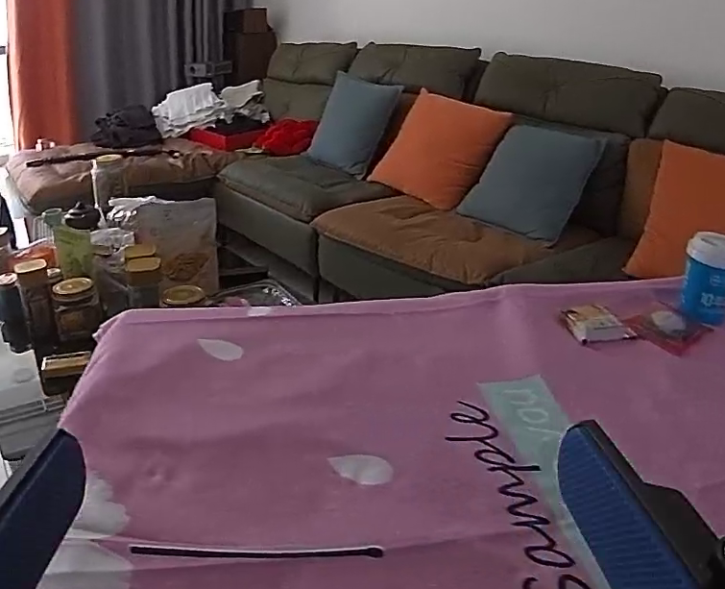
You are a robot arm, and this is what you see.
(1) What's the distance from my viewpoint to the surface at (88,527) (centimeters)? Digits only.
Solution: 26.4
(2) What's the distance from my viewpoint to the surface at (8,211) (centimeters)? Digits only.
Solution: 148.9
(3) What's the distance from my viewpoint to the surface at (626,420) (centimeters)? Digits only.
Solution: 37.3
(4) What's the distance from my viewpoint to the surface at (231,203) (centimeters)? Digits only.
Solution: 242.1
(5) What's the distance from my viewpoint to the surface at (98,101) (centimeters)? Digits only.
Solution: 335.4
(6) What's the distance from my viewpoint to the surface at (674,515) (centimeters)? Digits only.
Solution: 7.6
